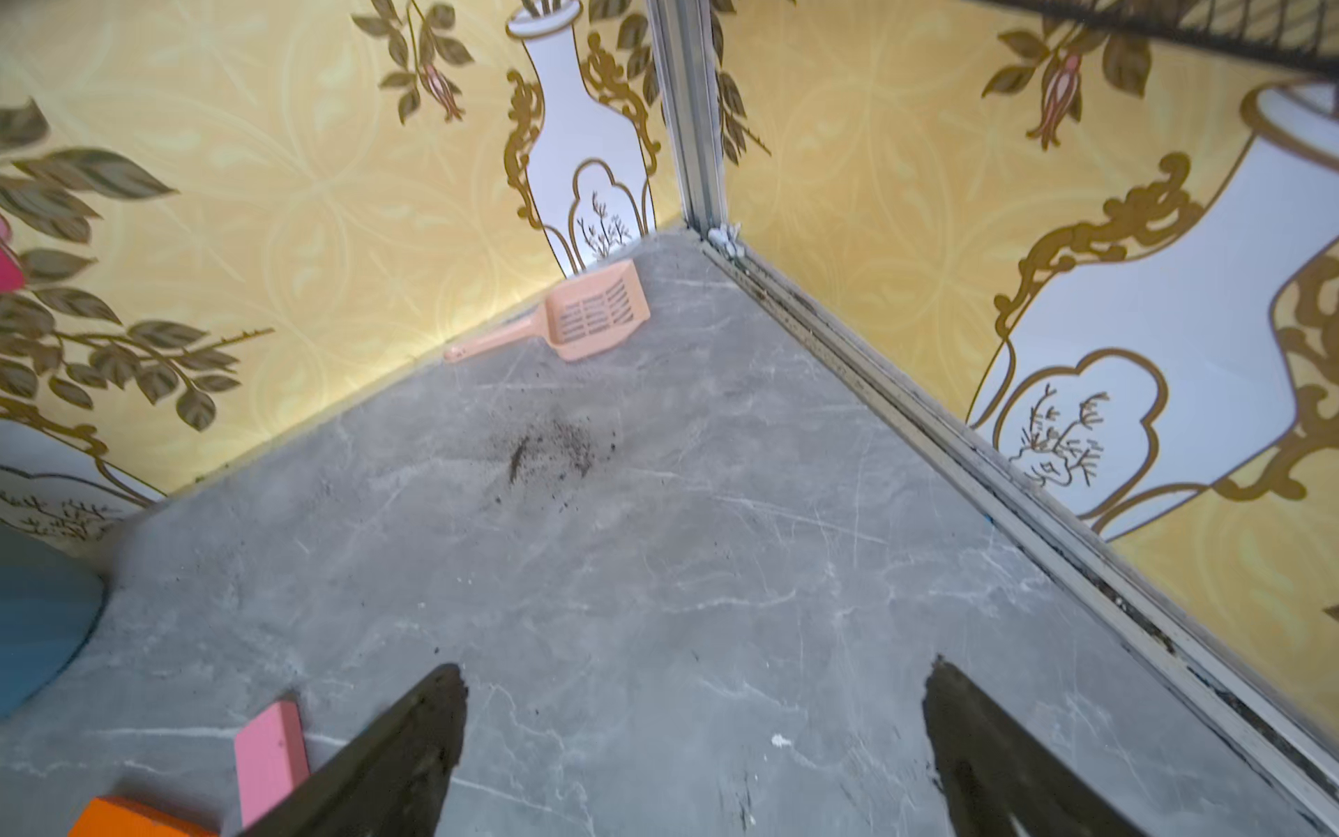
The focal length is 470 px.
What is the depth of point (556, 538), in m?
0.350
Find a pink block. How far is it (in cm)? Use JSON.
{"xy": [267, 745], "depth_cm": 29.1}
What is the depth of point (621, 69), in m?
0.442
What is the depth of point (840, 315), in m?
0.471
